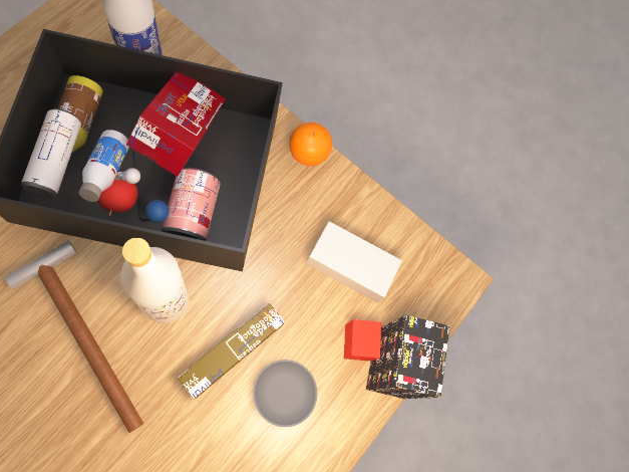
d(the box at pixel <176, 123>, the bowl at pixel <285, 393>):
0.459 m.
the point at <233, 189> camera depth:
0.950 m.
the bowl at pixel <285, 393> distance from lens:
0.859 m.
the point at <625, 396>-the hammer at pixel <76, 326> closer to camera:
The hammer at pixel <76, 326>.
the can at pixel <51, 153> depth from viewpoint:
0.806 m.
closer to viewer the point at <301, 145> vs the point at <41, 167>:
The point at <41, 167>.
